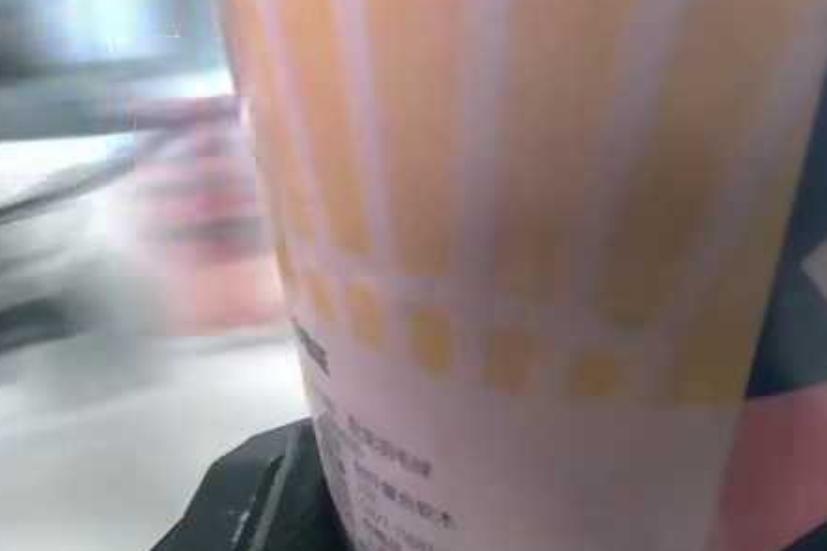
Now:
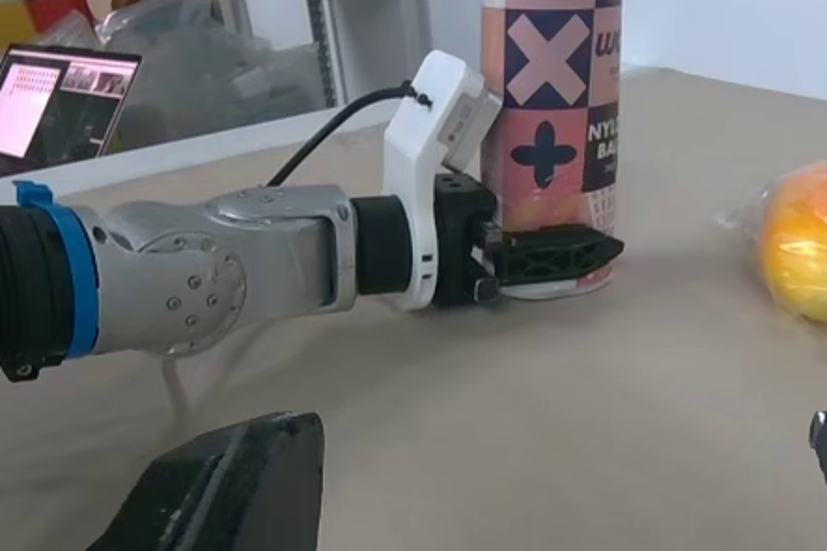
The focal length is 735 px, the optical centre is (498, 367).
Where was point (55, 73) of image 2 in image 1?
out of view
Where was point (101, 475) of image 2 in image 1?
out of view
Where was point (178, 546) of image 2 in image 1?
on the gripper
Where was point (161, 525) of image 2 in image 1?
on the gripper
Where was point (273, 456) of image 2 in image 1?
on the gripper
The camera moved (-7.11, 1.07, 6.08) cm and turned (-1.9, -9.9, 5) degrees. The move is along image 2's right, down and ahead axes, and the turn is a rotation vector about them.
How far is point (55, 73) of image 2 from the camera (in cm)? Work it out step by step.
In image 1: out of view, so can't triangulate
Estimated depth ≈ 87.5 cm
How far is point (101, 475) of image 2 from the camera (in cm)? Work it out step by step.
In image 1: out of view, so can't triangulate
Estimated depth ≈ 27.9 cm
